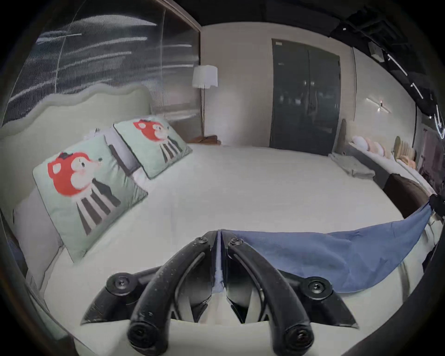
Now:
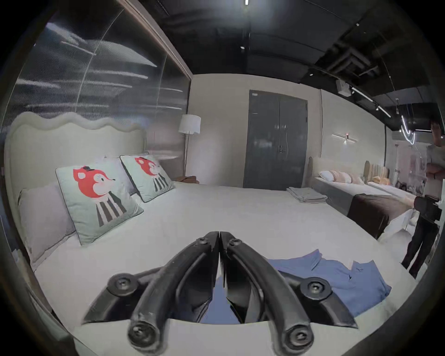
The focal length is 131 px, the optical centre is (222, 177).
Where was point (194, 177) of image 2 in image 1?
[215, 137]
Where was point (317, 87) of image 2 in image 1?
[349, 44]
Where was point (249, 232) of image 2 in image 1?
[304, 228]
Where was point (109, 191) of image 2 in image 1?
[93, 179]
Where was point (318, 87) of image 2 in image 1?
[350, 44]
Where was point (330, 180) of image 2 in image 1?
[365, 149]
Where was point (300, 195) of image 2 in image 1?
[348, 167]
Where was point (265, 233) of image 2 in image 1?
[324, 230]
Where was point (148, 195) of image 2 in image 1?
[155, 168]
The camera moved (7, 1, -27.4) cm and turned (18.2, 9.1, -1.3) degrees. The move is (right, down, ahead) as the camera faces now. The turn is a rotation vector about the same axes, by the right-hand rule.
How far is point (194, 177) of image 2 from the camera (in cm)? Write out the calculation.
In image 1: (215, 137)
Lens distortion: small
Corrected for the turn = (215, 137) rotated by (-18.2, -9.1, 1.3) degrees = (195, 179)
Parallax in y = 179 - 177 = 2 px, too small to triangulate
Estimated depth ≈ 200.2 cm
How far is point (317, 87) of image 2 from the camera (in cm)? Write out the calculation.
In image 1: (349, 44)
Lens distortion: too large to triangulate
Estimated depth ≈ 227.7 cm
